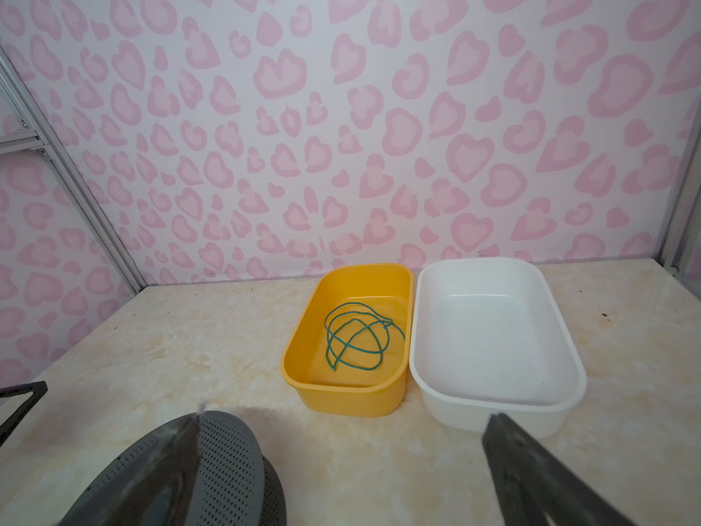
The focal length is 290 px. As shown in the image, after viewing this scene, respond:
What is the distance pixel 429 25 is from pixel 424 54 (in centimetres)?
3.3

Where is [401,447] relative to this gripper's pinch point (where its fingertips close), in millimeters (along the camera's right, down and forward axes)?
(59, 139, 231)

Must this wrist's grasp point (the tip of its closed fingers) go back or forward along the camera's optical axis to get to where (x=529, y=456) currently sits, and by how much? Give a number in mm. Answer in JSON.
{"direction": "back", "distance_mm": 18}

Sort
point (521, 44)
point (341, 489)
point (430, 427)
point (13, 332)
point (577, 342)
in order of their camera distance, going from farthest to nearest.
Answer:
1. point (13, 332)
2. point (521, 44)
3. point (577, 342)
4. point (430, 427)
5. point (341, 489)

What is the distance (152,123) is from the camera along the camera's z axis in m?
0.605

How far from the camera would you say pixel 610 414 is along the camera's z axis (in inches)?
12.27

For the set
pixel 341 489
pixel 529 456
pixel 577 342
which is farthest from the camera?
pixel 577 342

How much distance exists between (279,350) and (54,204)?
67.8 cm

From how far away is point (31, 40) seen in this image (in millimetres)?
569

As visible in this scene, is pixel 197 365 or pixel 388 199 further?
pixel 388 199

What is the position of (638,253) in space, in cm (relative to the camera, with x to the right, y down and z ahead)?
(49.4, -1.5, 52.3)

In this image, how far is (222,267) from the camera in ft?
2.478

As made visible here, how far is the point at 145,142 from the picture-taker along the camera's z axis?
0.629 m

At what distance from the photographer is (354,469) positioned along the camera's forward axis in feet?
1.038

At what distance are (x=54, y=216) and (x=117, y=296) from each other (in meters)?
0.235

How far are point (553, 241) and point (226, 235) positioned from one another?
0.686 m

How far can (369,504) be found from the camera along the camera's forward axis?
28.7 centimetres

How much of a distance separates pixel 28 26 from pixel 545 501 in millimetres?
966

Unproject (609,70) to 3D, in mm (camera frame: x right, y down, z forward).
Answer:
(352, -246, 416)

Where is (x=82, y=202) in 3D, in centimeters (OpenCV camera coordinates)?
(-67.6, -14.2, 71.7)

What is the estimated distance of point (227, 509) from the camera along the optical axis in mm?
245

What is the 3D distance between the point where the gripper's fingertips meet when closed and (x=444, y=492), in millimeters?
262

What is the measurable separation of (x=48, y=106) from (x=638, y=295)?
1160 mm

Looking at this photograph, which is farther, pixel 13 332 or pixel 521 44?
pixel 13 332

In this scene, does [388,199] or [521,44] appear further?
[388,199]

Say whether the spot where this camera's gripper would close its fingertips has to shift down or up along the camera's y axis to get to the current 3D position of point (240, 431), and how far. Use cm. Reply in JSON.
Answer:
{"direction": "down", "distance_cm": 11.4}

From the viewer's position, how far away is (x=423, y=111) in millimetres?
490
